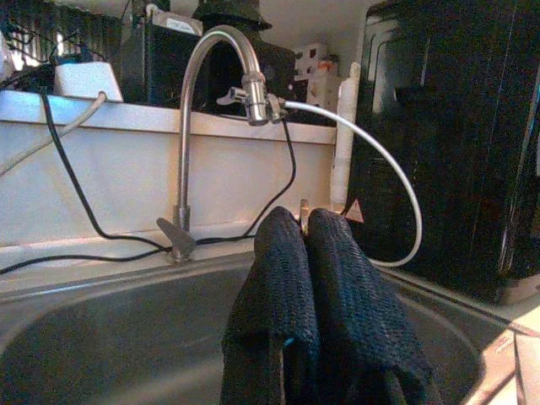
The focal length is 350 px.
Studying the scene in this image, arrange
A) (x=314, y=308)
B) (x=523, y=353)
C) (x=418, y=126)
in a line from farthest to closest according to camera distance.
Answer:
(x=418, y=126) → (x=523, y=353) → (x=314, y=308)

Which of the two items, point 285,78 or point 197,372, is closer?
point 197,372

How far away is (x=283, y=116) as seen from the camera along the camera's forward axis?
38.6 centimetres

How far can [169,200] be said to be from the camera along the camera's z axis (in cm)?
57.1

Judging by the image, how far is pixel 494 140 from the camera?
43.8 centimetres

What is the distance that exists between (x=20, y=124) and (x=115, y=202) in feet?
0.516

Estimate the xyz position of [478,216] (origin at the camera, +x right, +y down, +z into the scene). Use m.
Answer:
(0.284, 0.018, 0.465)

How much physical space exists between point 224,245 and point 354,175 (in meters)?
0.274

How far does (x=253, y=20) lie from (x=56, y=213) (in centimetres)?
50.7

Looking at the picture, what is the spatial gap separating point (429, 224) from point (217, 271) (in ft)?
1.106

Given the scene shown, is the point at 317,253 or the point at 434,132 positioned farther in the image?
the point at 434,132

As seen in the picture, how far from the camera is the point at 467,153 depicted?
466 millimetres

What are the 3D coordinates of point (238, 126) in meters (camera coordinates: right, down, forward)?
(-0.059, -0.134, 0.592)

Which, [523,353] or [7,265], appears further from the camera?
[7,265]

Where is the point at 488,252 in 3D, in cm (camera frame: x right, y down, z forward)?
(29.5, 6.8, 46.2)

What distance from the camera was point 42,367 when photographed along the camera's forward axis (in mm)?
368

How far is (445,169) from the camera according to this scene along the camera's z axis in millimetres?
491

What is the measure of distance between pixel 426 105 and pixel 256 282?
1.716ft

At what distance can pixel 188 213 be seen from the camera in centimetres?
53.3

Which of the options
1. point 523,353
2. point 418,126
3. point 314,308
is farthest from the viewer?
point 418,126

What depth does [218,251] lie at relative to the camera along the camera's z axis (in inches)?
23.54

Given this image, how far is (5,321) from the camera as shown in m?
0.358

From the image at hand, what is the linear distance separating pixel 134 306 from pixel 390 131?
47.4 centimetres
